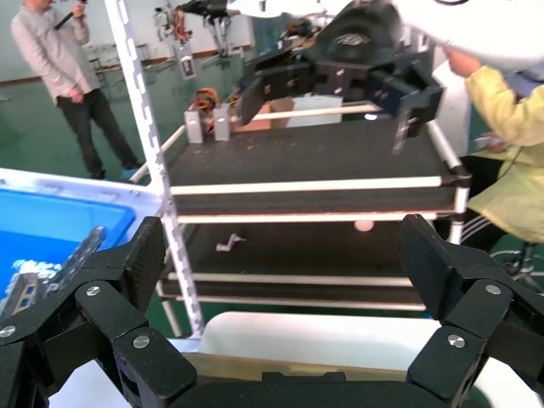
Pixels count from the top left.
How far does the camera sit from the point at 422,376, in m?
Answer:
~0.08 m
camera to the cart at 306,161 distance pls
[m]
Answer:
~1.33 m
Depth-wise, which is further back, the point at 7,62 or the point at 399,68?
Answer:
the point at 7,62
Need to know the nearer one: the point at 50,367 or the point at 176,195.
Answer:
the point at 50,367
